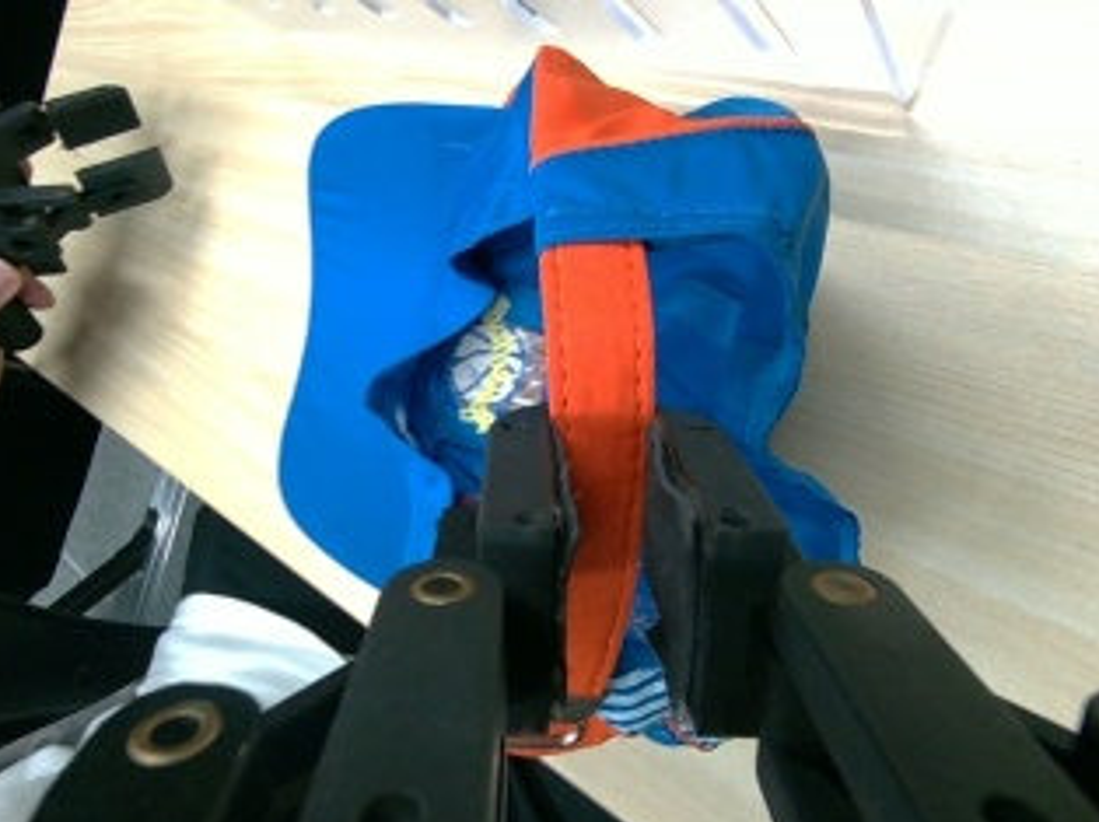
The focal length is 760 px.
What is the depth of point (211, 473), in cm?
36.1
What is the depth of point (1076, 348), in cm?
17.6
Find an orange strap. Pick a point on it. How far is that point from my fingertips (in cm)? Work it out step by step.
Where the fingertips would meet: pixel (594, 463), depth ≈ 11.2 cm
Orange strap: pixel (593, 274), depth ≈ 11.7 cm
Ahead = object depth − fingertip depth = 11.7 − 11.2 = 0.5 cm
Right of the fingertips ≈ 0.0 cm
Down from the fingertips ≈ -2.9 cm
Total distance = √(ahead² + right² + down²) = √(0.5² + 0.0² + (-2.9)²) = 2.9 cm
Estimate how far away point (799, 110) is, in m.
0.22
